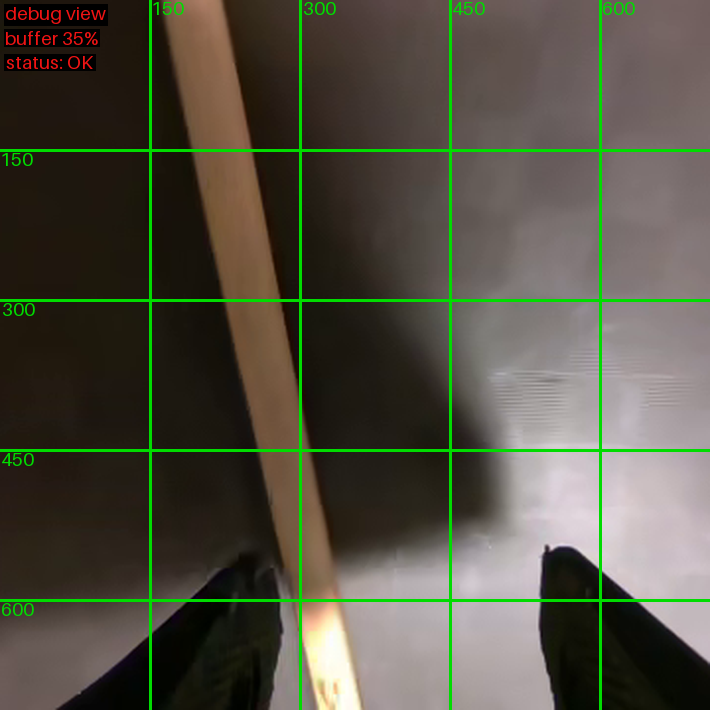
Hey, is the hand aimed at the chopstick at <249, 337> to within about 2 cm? nope
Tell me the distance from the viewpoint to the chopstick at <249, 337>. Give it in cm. 9.6
